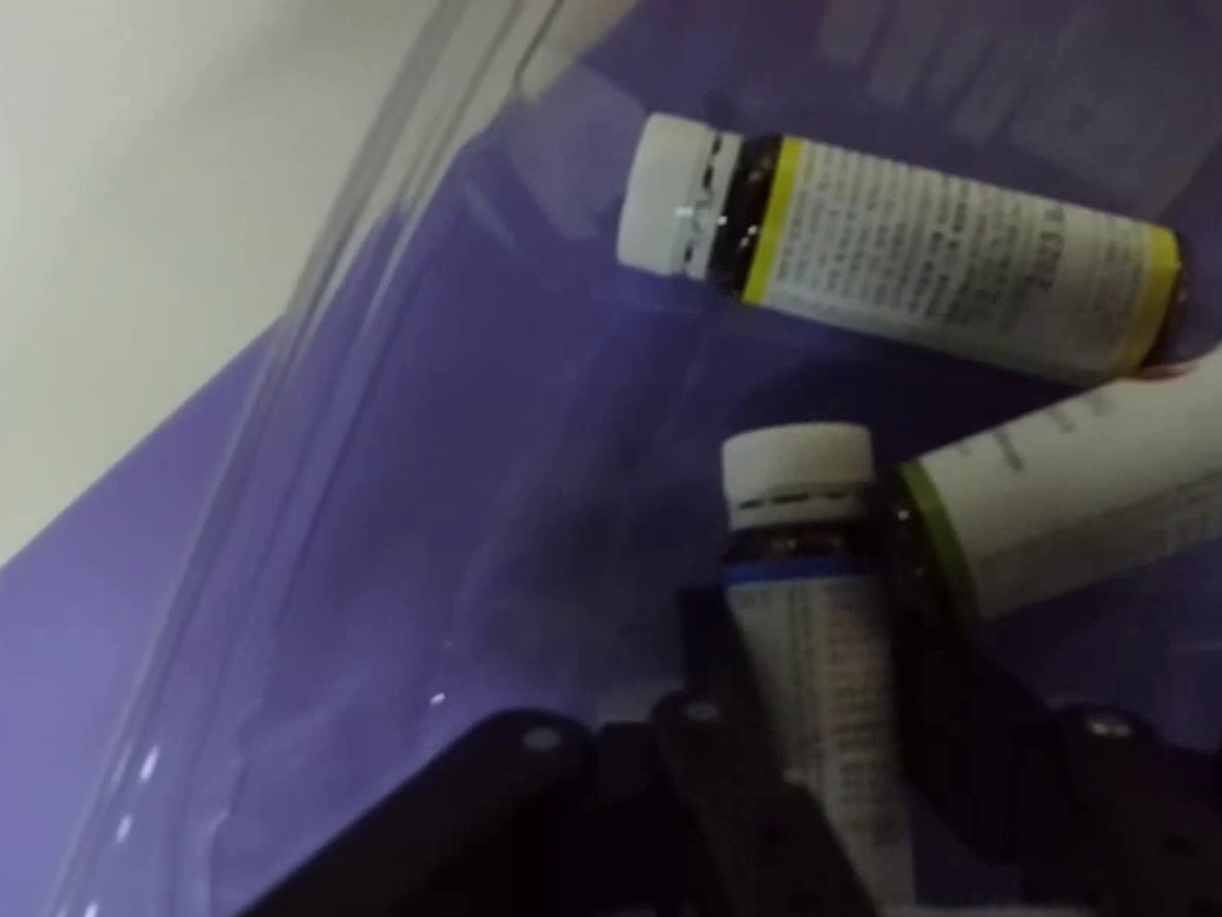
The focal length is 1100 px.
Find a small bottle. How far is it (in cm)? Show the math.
Location: (1003, 276)
Opposite edges: (628, 186), (1176, 319)
Span in pixels = √((1176 - 628)² + (319 - 186)²) = 564 px
Actual span ≈ 8.1 cm
Distance = focal length · actual span / span in pixels = 1100 · 8.1 / 564 = 15.8 cm
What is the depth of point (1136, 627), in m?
0.18
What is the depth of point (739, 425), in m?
0.18
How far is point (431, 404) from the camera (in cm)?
18.1
